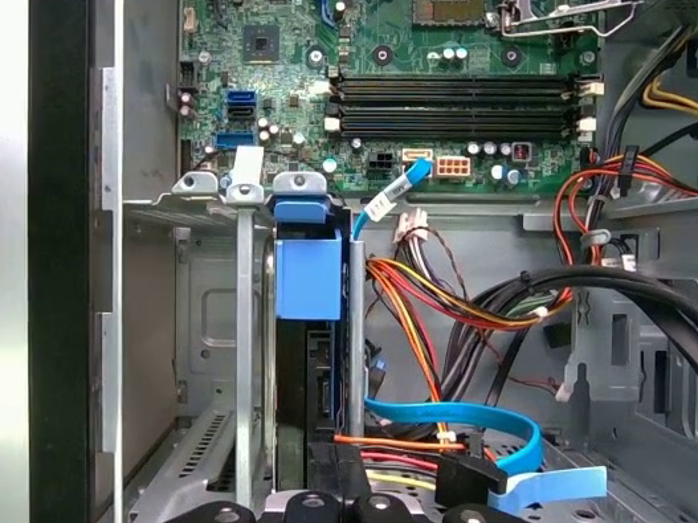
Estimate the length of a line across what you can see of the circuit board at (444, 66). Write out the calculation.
True span ≈ 24.4 cm
Edge pixels: (183, 65), (596, 68)
Apparent span = √((596 - 183)² + (68 - 65)²) = 413 px
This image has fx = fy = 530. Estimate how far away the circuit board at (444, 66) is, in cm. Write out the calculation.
Depth = focal length × true span / apparent span = 530 × 24.4 / 413 = 31.3 cm
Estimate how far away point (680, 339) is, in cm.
20.9
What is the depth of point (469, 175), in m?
0.310
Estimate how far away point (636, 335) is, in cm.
26.4
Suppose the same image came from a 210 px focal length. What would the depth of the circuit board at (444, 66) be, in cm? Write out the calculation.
Depth = focal length × true span / apparent span = 210 × 24.4 / 413 = 12.4 cm
